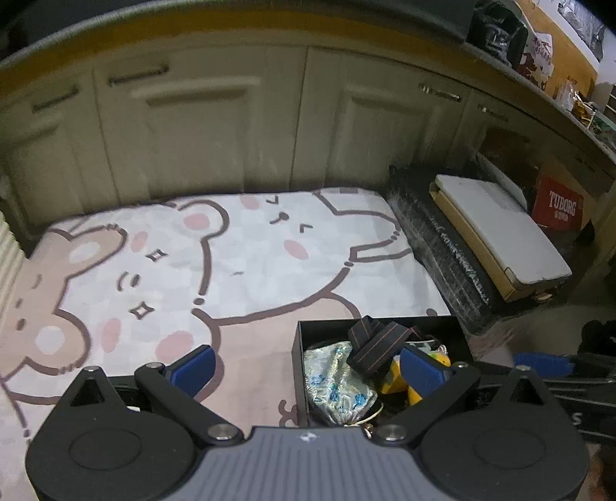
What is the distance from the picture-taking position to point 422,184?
0.491 m

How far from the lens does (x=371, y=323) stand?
28.5 cm

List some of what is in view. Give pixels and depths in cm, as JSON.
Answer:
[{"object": "foil packet", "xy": [335, 380], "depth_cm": 26.4}]

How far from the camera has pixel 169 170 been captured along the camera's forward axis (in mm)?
453

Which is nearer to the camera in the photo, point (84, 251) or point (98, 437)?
point (98, 437)

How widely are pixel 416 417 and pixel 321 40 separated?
1.558ft

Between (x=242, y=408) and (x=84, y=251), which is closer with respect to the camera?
(x=242, y=408)

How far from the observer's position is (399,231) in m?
0.507

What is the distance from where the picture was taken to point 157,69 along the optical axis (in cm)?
30.2

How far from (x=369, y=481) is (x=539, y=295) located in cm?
44.0

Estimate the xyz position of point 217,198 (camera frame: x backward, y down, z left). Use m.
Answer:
(-0.490, -0.151, 0.163)

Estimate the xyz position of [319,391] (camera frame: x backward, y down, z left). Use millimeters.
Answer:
(-256, 104, -12)

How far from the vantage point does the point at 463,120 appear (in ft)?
1.571

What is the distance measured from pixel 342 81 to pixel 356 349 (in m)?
0.421

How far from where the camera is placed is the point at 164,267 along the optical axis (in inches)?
15.07

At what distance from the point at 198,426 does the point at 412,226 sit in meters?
0.488

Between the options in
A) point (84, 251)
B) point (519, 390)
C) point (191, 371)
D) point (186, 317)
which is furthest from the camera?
point (84, 251)

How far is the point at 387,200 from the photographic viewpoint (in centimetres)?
56.2
